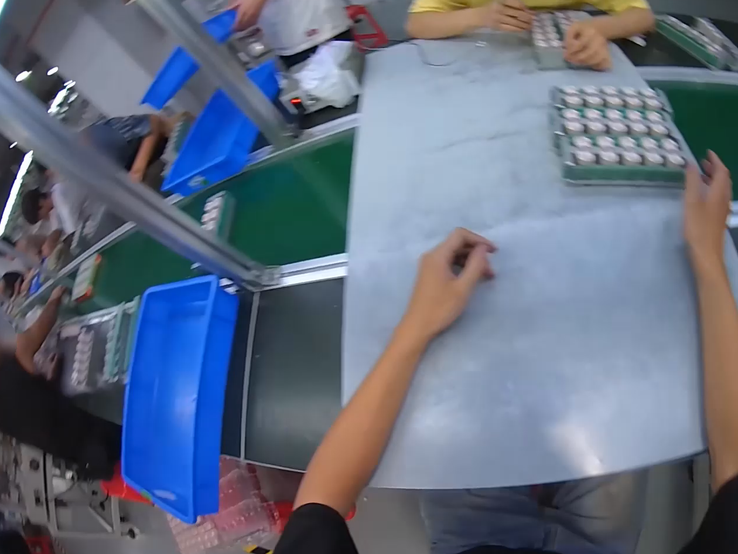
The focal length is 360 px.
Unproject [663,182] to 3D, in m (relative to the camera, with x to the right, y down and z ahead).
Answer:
(0.381, -0.132, 0.344)

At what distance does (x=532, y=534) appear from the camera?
0.39 m

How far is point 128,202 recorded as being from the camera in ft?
1.42

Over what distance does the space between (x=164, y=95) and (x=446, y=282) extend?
3.206ft

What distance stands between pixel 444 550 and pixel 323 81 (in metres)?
0.92

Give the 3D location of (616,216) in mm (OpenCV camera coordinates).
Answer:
(312, -82, 376)

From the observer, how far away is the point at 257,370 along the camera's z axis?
1.872ft

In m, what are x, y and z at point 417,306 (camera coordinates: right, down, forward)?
(0.054, 0.033, 0.393)

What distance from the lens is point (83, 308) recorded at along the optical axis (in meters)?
1.19

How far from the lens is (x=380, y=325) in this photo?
1.529 ft

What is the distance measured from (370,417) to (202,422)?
0.32 meters

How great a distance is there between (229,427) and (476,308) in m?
0.45

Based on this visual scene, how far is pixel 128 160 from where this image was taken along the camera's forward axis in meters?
1.36

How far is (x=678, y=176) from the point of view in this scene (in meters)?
0.33

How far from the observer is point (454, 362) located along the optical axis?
0.40 m

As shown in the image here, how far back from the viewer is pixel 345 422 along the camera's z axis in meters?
0.37
